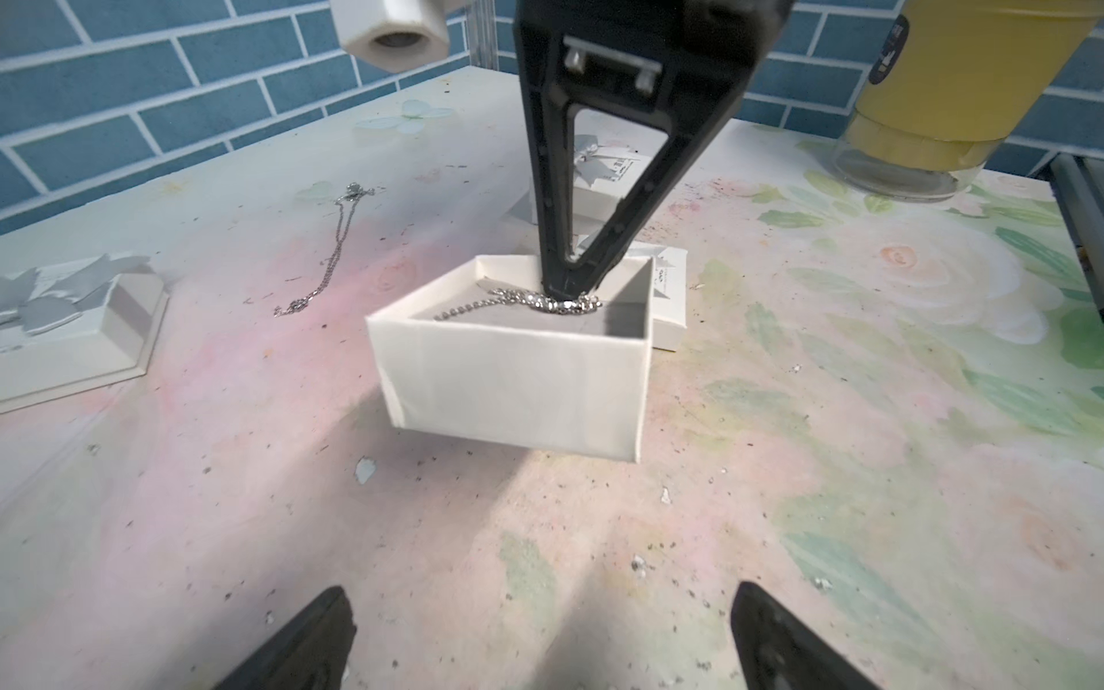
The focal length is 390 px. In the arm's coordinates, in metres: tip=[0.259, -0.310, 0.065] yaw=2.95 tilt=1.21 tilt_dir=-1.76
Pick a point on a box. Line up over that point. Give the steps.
Box: pixel (521, 383)
Spot straight below the gripper: (538, 637)
Error right in the image: about -0.005 m
Error up in the image: about 0.030 m
Image right, in the arm's axes = (cos(yaw), sin(yaw)) = (cos(2.95), sin(2.95)) = (-0.982, 0.190)
Image up, in the arm's axes = (-sin(yaw), cos(yaw)) = (-0.190, -0.982)
Move = error right * image right + error up * image up = -0.005 * (-0.982, 0.190) + 0.030 * (-0.190, -0.982) = (-0.001, -0.030) m
Goal = tip + move = (0.259, -0.310) + (-0.001, -0.030) = (0.258, -0.340) m
Distance to move = sqrt((-0.001)^2 + (-0.030)^2) = 0.030 m
Lined up already (within 0.02 m)? 0.030 >= 0.02, so no
